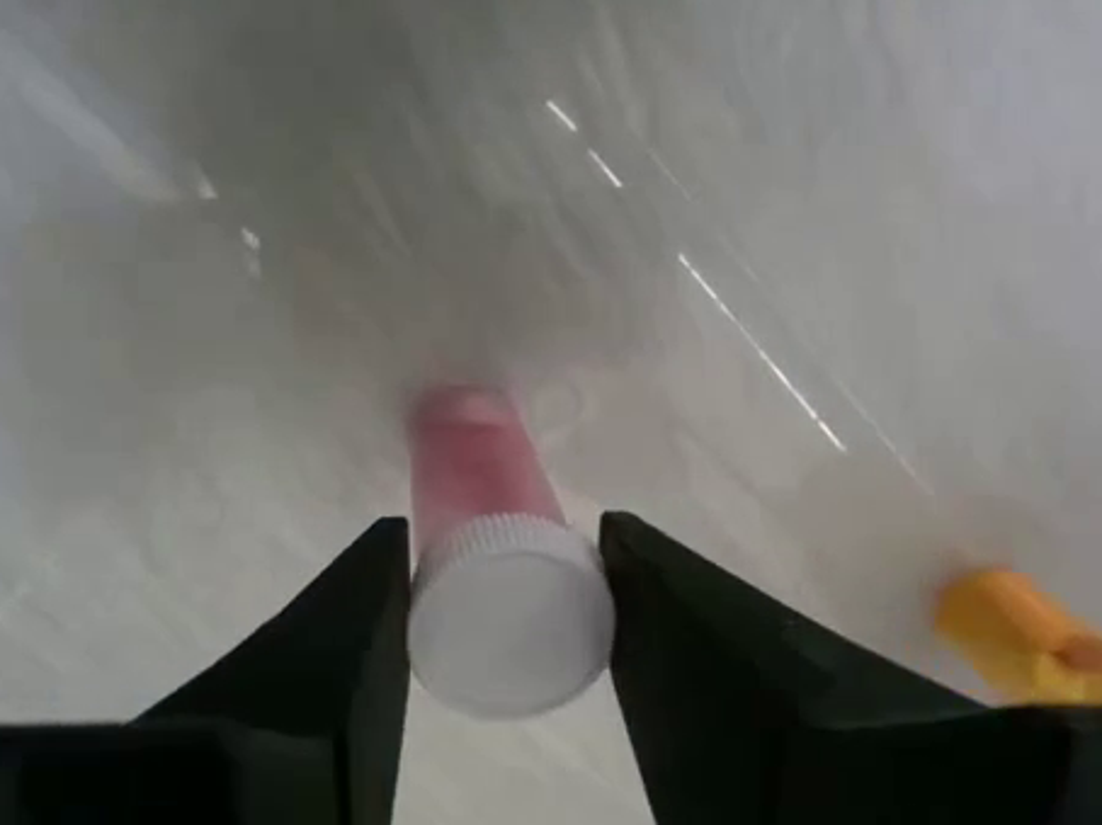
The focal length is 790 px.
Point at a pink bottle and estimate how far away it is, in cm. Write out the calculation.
Location: (510, 595)
Edge pixels: (418, 552), (593, 552)
Size in the image = 593 - 418 = 175 px
Real size ≈ 2.1 cm
Distance = focal length * real size / size in the image = 790 * 2.1 / 175 = 9.5 cm
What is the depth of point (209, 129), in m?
0.13
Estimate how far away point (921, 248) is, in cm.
14.7
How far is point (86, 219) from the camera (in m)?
0.14
